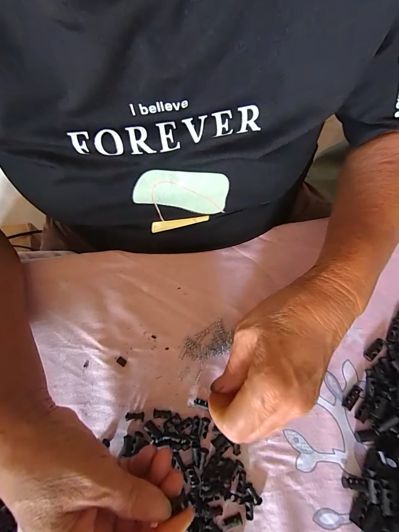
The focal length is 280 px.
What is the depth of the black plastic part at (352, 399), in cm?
26.3
